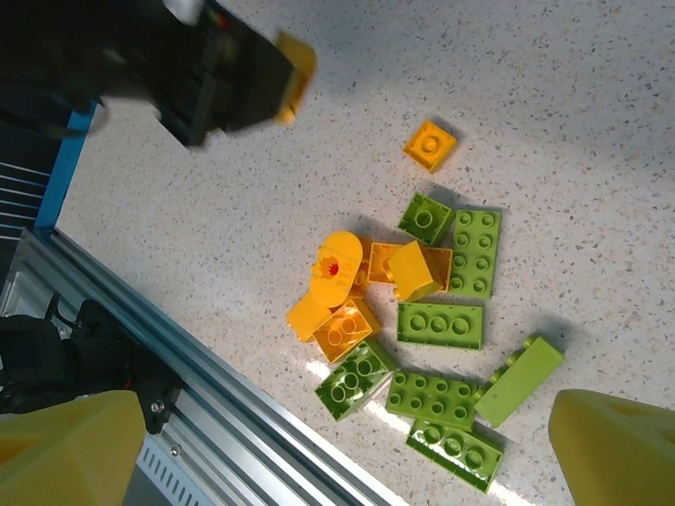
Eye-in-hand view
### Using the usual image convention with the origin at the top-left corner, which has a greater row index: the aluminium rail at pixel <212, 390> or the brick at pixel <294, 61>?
the aluminium rail

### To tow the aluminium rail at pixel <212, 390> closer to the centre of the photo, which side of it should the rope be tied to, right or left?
right

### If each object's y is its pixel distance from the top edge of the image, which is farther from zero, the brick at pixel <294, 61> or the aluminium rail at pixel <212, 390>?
the aluminium rail

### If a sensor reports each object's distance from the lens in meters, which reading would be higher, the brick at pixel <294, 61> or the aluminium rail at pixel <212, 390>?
the aluminium rail

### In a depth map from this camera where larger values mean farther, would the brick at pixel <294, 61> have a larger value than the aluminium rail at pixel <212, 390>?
no

